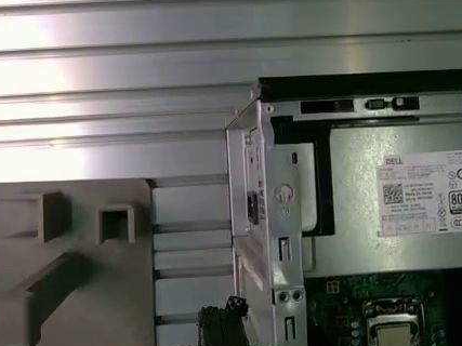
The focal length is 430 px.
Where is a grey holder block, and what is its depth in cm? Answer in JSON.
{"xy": [51, 211], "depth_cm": 34.2}
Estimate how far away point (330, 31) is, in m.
0.383
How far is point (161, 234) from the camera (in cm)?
37.3
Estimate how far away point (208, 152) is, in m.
0.376
